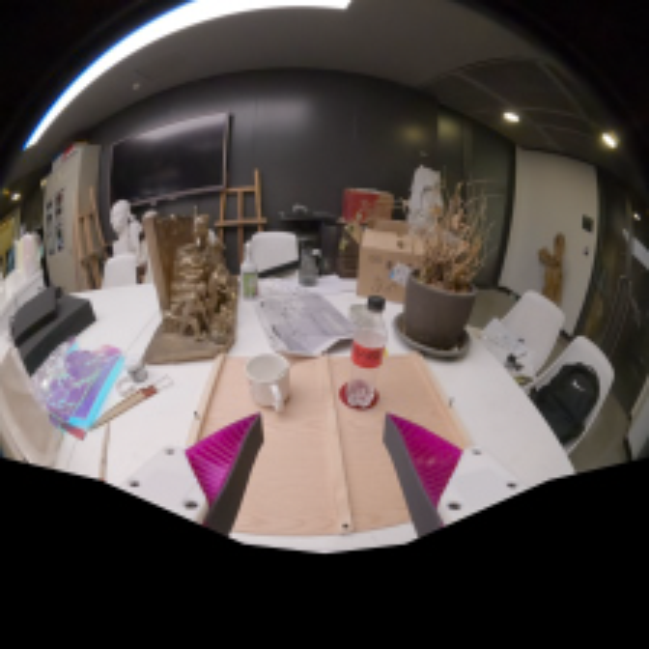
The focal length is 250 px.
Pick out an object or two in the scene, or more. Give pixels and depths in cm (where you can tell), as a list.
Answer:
- tan mat (314,436): 45.5 cm
- tabletop (522,436): 41.4 cm
- white mug (270,378)

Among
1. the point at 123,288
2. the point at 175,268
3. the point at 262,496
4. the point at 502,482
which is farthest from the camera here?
the point at 123,288

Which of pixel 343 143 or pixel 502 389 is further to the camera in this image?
pixel 343 143

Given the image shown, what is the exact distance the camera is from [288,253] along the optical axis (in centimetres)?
184.2

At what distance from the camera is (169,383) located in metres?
0.535

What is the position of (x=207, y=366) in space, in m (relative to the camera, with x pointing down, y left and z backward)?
(0.115, 0.314, -0.612)

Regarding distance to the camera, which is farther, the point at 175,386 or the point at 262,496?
the point at 175,386

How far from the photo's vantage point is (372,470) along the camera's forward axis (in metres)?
0.390

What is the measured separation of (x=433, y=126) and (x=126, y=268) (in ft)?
11.139

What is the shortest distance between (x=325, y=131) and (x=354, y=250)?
169.1cm

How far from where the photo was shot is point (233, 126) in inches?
70.17

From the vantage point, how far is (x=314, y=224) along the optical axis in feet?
7.966

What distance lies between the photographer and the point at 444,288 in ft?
2.192

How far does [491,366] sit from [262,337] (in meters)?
0.720

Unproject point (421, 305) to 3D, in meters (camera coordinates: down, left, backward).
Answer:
(-0.048, -0.265, -0.669)

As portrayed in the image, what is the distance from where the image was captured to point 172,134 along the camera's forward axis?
1594mm

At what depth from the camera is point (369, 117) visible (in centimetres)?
193.1

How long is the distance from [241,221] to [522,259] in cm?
393.0
